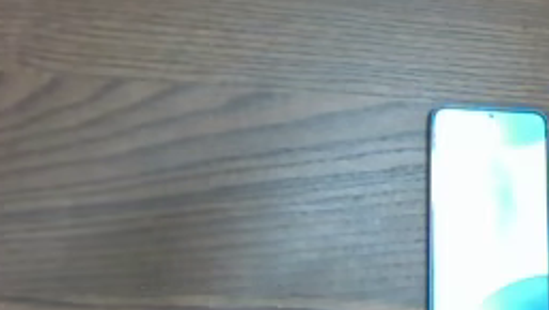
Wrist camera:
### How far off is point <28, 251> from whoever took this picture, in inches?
The depth is 15.8 in.

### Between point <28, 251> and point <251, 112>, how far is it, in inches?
Around 5.4 in, point to point.

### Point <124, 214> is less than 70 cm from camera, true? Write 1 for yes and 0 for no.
1

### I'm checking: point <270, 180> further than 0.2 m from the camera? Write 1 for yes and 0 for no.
1

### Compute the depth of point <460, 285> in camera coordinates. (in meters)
0.396 m.

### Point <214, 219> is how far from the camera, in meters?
0.407 m.

